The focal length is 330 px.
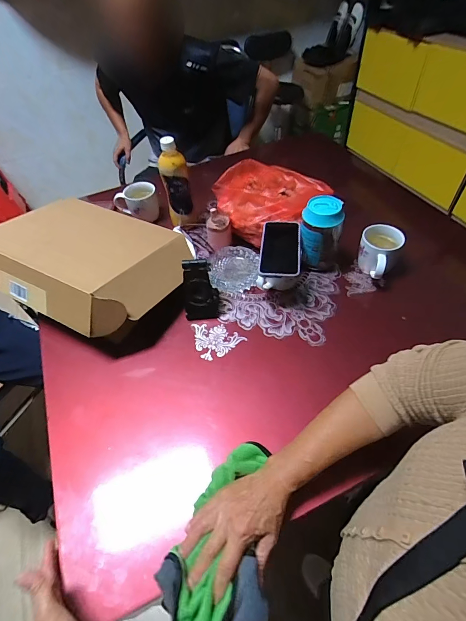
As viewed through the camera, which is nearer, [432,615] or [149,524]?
[432,615]

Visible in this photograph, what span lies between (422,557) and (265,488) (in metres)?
0.219

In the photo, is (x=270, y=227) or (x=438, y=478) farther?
(x=270, y=227)

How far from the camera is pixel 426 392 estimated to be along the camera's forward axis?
1.189 feet

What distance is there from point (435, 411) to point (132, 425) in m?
0.430

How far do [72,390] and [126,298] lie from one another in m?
0.189

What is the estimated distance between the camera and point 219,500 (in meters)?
0.431

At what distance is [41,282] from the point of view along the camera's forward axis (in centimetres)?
59.8

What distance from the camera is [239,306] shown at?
691 millimetres

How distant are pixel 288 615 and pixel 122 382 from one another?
88.9 cm

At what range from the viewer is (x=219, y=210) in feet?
2.544

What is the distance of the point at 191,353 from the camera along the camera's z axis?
2.048 ft

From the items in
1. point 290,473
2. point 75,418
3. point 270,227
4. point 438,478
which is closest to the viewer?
point 438,478

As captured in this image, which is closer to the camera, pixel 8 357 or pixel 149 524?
pixel 149 524

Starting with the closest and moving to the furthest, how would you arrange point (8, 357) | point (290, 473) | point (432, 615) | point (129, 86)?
1. point (432, 615)
2. point (290, 473)
3. point (8, 357)
4. point (129, 86)

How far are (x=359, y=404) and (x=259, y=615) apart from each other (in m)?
0.263

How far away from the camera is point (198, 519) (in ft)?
1.407

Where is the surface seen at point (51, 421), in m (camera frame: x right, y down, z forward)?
(-0.302, 0.184, 0.551)

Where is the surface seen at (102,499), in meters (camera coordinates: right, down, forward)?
(-0.190, 0.275, 0.484)

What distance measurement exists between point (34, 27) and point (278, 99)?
4.436 feet

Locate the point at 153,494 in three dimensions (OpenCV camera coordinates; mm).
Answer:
(-118, 273, 492)

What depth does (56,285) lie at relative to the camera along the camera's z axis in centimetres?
57.9

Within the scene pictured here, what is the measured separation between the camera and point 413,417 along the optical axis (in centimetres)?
40.2
